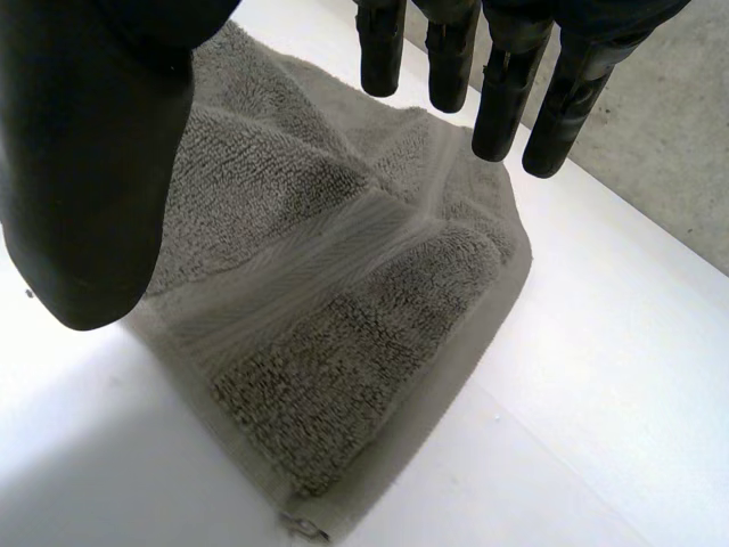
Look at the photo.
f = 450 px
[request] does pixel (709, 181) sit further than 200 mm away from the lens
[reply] yes
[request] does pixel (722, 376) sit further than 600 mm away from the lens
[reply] no
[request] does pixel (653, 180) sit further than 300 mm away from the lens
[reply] yes
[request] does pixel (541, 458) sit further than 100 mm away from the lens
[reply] yes
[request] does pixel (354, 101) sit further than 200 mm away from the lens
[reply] yes
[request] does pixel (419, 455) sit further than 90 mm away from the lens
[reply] yes
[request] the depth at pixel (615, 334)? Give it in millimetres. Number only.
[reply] 308
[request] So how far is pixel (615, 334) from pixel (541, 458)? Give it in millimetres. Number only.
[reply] 152
